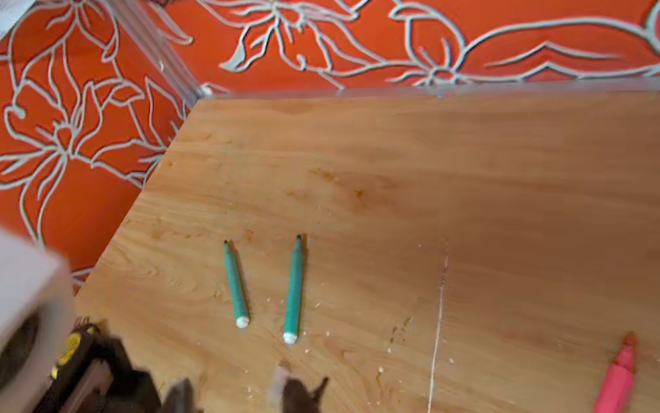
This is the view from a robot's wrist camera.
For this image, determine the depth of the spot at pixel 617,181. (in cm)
46.8
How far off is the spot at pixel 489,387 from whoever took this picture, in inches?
16.4
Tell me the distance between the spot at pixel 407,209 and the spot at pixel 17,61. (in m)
0.610
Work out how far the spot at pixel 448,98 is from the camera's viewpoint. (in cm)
59.7
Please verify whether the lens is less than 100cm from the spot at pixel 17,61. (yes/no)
Yes
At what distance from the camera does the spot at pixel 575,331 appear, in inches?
16.4
